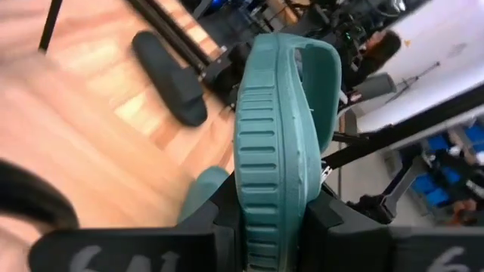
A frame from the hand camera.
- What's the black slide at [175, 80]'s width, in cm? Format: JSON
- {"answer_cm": 8.7}
